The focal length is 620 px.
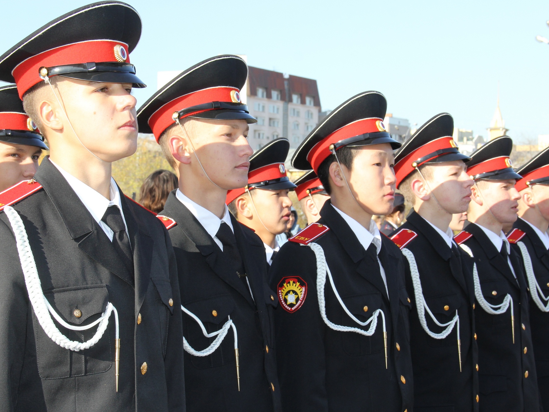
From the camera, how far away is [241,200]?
5.62 meters

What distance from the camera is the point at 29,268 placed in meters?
2.00

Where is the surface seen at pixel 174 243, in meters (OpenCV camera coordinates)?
(-0.48, 0.18, 3.00)

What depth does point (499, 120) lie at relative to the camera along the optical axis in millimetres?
66785

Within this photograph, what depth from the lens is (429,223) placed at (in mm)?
4257

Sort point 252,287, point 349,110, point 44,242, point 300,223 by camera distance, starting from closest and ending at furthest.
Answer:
1. point 44,242
2. point 252,287
3. point 349,110
4. point 300,223

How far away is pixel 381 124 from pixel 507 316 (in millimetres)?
1679

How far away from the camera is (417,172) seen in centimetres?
454

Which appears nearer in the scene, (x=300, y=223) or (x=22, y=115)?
(x=22, y=115)

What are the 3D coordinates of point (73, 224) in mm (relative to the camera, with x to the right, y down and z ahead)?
(-691, 65, 2160)

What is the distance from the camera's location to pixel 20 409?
1971 millimetres

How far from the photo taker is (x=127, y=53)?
2535mm

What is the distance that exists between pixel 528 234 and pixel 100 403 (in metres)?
4.40

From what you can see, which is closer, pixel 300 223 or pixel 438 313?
pixel 438 313

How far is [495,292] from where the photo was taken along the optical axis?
4364mm

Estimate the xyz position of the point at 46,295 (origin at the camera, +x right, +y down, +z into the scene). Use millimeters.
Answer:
(-736, 290, 2027)

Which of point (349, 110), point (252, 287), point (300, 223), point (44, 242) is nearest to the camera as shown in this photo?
point (44, 242)

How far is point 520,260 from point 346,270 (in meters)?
2.29

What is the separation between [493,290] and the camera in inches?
172

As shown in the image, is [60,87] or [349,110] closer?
[60,87]

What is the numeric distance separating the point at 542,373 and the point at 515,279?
93 cm

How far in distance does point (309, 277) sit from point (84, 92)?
1.67m

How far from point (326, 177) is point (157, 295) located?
1900 mm
